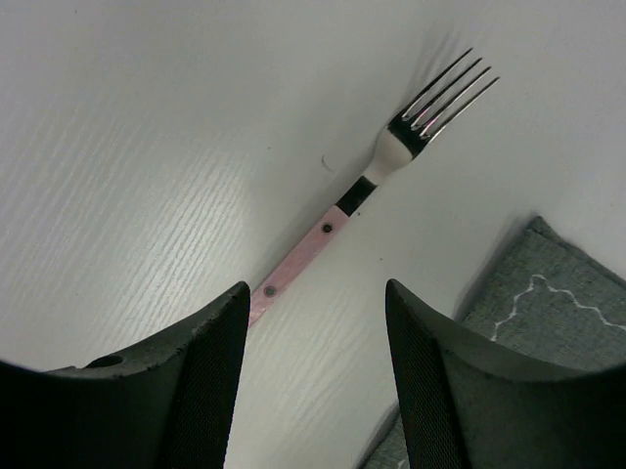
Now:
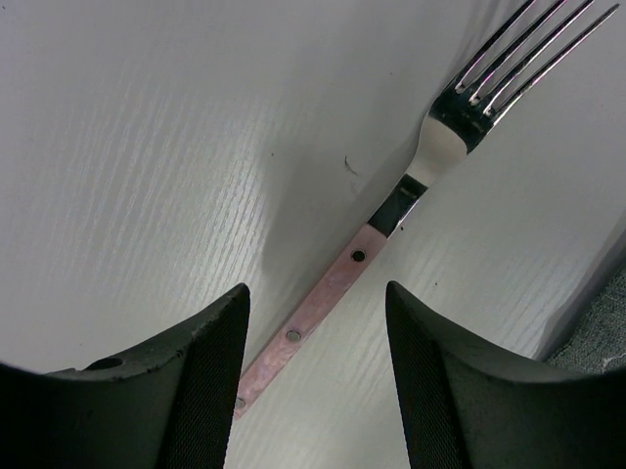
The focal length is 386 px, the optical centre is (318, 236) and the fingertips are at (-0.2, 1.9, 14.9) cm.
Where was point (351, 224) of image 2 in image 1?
[322, 205]
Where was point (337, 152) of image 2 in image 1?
[317, 152]
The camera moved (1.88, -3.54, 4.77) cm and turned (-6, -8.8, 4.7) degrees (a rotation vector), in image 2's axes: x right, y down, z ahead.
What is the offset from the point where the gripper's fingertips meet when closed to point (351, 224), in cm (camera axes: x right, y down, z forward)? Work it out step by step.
Match in image 1: (322, 205)
Lens distortion: small
Without the rotation = (322, 205) rotated by (6, 8.8, -4.7) degrees = (378, 160)
Parallax in y = 160 − 224 = -64 px
Pixels from centre = 160 − 236 = -76 px
Depth = (focal length × move down − pixels from centre × move ahead) / parallax = (386 × (-3.54) − (-76) × 4.77) / (-64) = (-1366.44 − (-362.52)) / (-64) = -1003.92 / (-64) = 15.7 cm
Right of the camera = (x − centre x) × depth / focal length = (351 − 318) × 15.7 / 386 = 1.3 cm
Down from the camera = (y − centre y) × depth / focal length = (224 − 236) × 15.7 / 386 = -0.5 cm
From the fingertips = (right, down, depth) − fingertips = (1.3, -0.5, 15.7) − (-0.2, 1.9, 14.9) = (1.5, -2.4, 0.8) cm
Is that point where the fingertips would close? no
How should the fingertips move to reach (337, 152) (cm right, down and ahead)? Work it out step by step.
Match in image 1: (317, 152)
Lens distortion: small
Without the rotation = (317, 152) rotated by (6, 8.8, -4.7) degrees = (369, 105)
Parallax in y = 105 − 152 = -47 px
Pixels from centre = 105 − 236 = -131 px
Depth = (focal length × move down − pixels from centre × move ahead) / parallax = (386 × (-3.54) − (-131) × 4.77) / (-47) = (-1366.44 − (-624.87)) / (-47) = -741.57 / (-47) = 15.8 cm
Right of the camera = (x − centre x) × depth / focal length = (337 − 318) × 15.8 / 386 = 0.8 cm
Down from the camera = (y − centre y) × depth / focal length = (152 − 236) × 15.8 / 386 = -3.4 cm
From the fingertips = (right, down, depth) − fingertips = (0.8, -3.4, 15.8) − (-0.2, 1.9, 14.9) = (1.0, -5.3, 0.9) cm
Is that point where the fingertips would close? no
